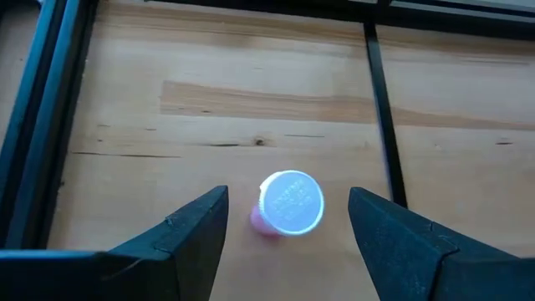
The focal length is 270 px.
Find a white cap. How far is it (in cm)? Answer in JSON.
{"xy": [290, 204], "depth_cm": 10.8}
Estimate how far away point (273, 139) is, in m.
0.182
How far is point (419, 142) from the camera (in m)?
0.200
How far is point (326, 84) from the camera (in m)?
0.203
